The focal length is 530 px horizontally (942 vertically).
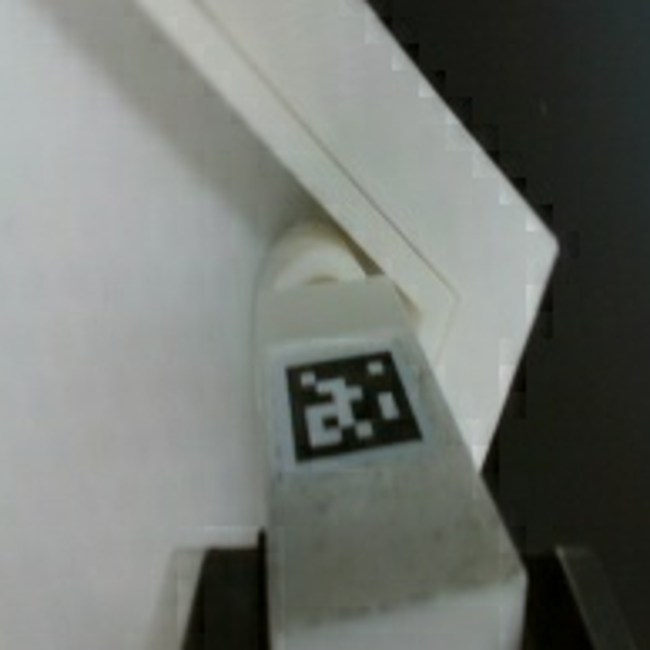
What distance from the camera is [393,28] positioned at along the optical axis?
0.148 metres

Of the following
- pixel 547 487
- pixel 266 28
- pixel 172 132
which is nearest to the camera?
pixel 266 28

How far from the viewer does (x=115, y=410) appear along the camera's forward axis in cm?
14.7

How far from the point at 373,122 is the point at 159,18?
0.048m

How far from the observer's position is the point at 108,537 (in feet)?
0.496

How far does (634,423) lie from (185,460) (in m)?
0.148

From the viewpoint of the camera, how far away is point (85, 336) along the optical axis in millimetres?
143

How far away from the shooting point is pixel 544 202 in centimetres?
16.3

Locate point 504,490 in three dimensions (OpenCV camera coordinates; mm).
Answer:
(59, 31, 174)

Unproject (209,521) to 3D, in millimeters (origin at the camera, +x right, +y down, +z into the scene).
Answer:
(-33, 32, 155)

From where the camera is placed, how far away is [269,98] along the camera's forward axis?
0.385 feet

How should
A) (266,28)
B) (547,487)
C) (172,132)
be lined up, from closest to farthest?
(266,28) → (172,132) → (547,487)

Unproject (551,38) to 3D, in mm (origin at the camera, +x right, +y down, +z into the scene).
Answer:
(68, -48, 157)

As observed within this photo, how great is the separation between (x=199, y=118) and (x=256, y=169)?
0.016 meters

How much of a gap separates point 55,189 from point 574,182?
0.150 metres

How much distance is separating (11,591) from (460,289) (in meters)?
0.129

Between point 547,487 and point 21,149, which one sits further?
point 547,487

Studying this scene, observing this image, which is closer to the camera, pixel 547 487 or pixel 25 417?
pixel 25 417

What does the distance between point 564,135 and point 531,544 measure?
7.7cm

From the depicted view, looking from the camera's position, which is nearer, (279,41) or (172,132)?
(279,41)

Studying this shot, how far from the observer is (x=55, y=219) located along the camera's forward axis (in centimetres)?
13.8

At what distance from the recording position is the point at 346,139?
12.1 cm

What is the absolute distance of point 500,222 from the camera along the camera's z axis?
0.428 feet
